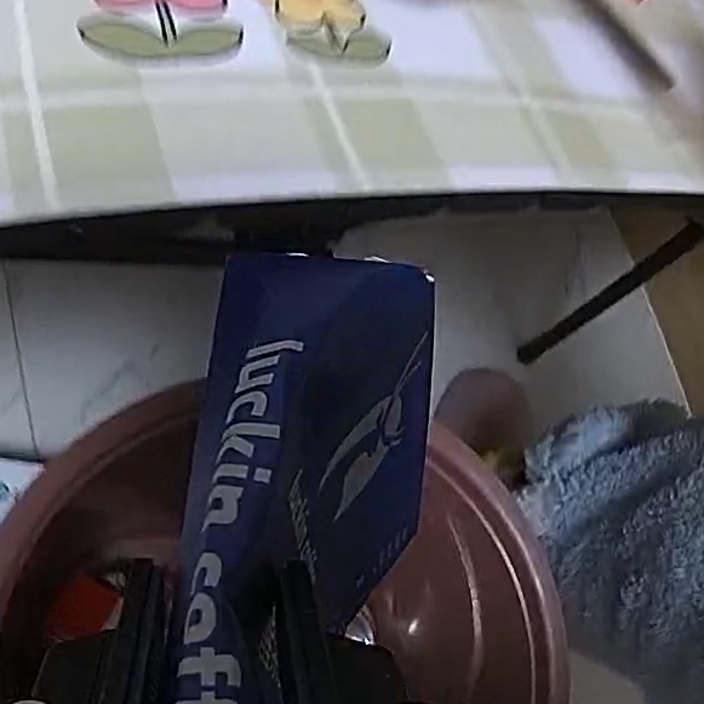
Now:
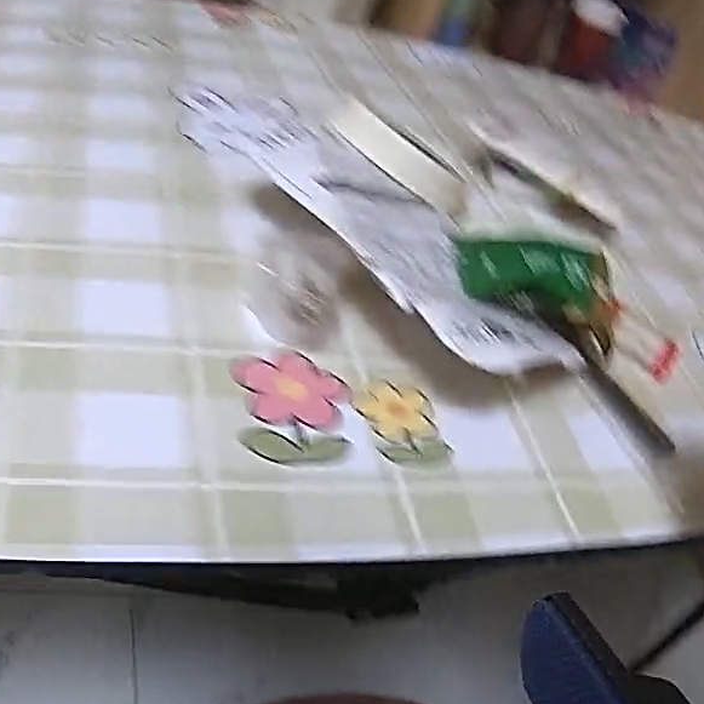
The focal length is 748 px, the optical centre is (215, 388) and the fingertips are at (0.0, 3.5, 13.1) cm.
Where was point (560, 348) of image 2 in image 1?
out of view
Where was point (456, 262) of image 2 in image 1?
out of view
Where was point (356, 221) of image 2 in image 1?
out of view
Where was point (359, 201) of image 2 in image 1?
out of view
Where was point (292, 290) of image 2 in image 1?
out of view
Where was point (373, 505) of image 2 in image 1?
[283, 116]
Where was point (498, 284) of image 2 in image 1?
out of view
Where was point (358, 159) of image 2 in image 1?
out of view
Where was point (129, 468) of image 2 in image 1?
out of view
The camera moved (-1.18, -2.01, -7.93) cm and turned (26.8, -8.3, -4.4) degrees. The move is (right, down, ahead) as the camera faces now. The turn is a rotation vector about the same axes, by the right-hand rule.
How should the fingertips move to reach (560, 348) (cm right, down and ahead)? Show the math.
Same point in image 1: out of view, so can't triangulate
Estimated depth ≈ 29.1 cm
Right of the camera ≈ 14.5 cm
Down from the camera ≈ -1.7 cm
From the fingertips = (right, down, depth) - fingertips = (14.5, -1.7, 29.1) - (0.0, 3.5, 13.1) = (14.5, -5.2, 16.0) cm
Between the fingers? no
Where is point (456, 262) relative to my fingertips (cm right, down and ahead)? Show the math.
Same point in image 1: out of view, so can't triangulate
Estimated depth ≈ 31.0 cm
Right of the camera ≈ 10.5 cm
Down from the camera ≈ -5.5 cm
From the fingertips = (right, down, depth) - fingertips = (10.5, -5.5, 31.0) - (0.0, 3.5, 13.1) = (10.5, -9.0, 17.9) cm
Between the fingers? no
